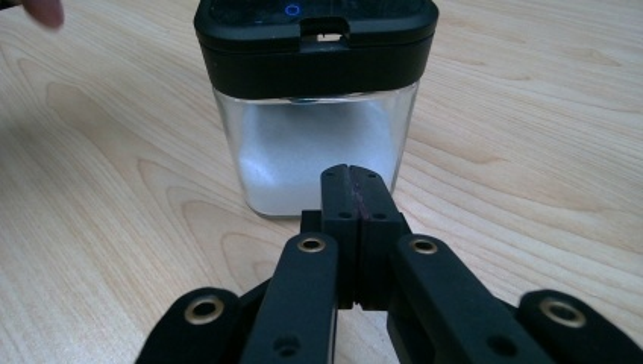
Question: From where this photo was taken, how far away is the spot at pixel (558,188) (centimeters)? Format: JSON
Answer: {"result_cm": 16.4}

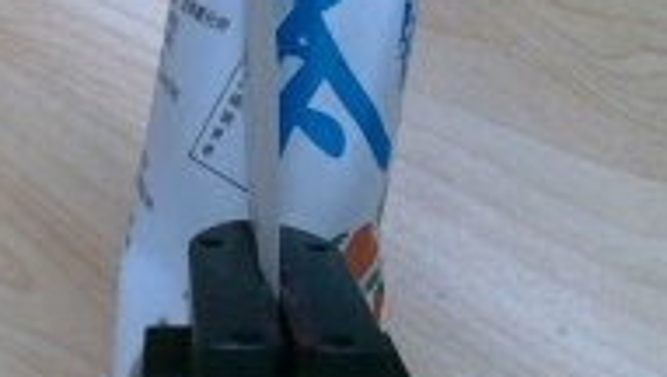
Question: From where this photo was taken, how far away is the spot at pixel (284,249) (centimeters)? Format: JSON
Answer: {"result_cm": 10.7}

